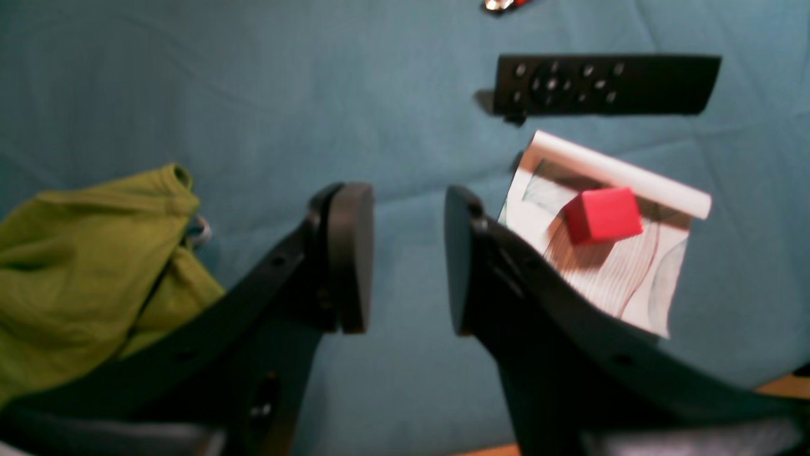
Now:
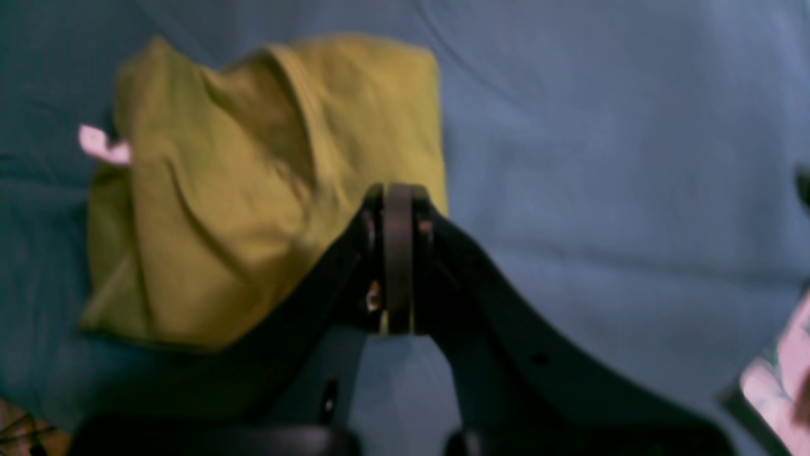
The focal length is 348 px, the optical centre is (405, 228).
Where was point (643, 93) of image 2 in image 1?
[355, 69]
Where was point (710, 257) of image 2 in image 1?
[433, 164]
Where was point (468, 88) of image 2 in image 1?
[227, 103]
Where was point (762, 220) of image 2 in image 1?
[459, 127]
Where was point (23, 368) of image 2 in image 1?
out of view
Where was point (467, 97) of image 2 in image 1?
[228, 110]
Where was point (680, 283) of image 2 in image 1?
[418, 189]
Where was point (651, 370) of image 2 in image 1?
[417, 259]
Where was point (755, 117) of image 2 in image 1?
[435, 62]
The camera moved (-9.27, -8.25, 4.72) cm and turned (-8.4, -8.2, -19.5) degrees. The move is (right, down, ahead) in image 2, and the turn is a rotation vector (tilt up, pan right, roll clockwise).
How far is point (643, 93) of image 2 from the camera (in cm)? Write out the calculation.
In image 1: (355, 69)
Lens distortion: small
With the camera's turn undone = (355, 69) rotated by (8.4, 8.2, 19.5) degrees = (472, 3)
Disparity in x = 472 - 643 = -171 px
Pixels from centre = 472 - 405 = 67 px
Depth = (focal length * move right - pixels from centre * move ahead) / disparity = (348 * (-9.27) - 67 * 4.72) / (-171) = (-3225.96 - 316.24) / (-171) = -3542.2 / (-171) = 20.7 cm
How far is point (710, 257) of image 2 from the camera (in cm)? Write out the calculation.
In image 1: (433, 164)
Lens distortion: small
With the camera's turn undone = (433, 164) rotated by (8.4, 8.2, 19.5) degrees = (515, 131)
Disparity in x = 515 - 710 = -195 px
Pixels from centre = 515 - 405 = 110 px
Depth = (focal length * move right - pixels from centre * move ahead) / disparity = (348 * (-9.27) - 110 * 4.72) / (-195) = (-3225.96 - 519.2) / (-195) = -3745.16 / (-195) = 19.2 cm
